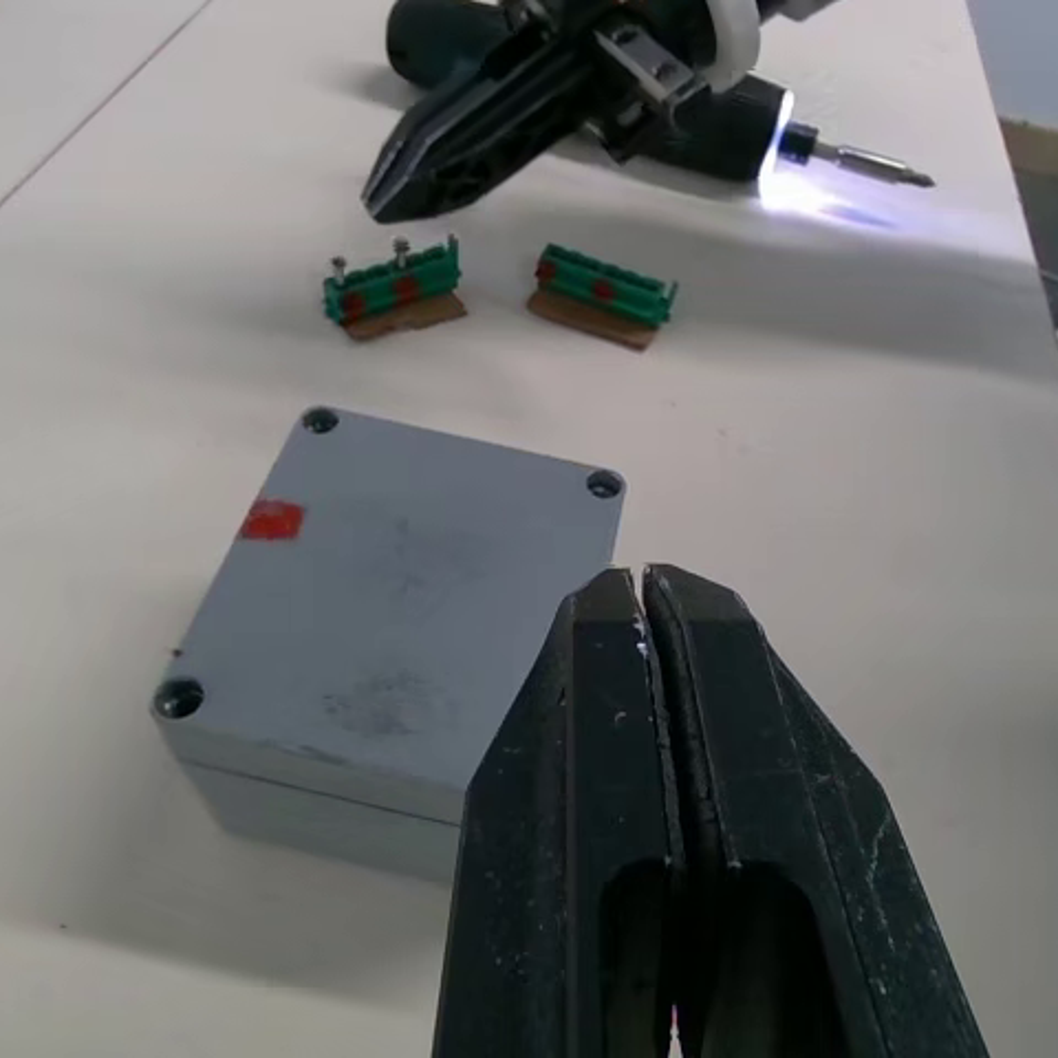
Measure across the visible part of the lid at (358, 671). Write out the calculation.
Real span ≈ 9.2 cm
Endpoints: (274, 840), (475, 441)
Span in pixels = sqrt((475 - 274)^2 + (840 - 441)^2) = 447 px
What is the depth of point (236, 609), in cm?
15.3
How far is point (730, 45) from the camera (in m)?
0.243
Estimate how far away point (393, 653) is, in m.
0.151
